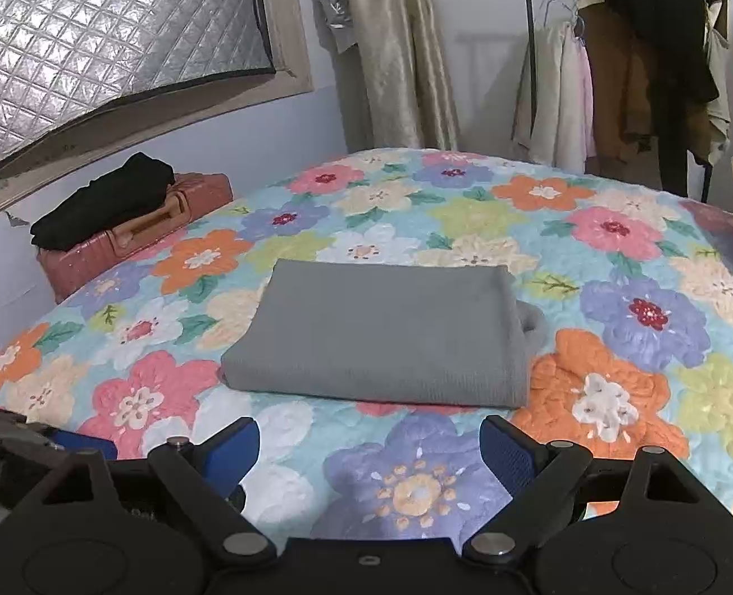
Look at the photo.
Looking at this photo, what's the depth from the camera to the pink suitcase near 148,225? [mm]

Approximately 721 millimetres

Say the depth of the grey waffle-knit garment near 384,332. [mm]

Approximately 378 millimetres

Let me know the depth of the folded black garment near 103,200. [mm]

Approximately 694 millimetres

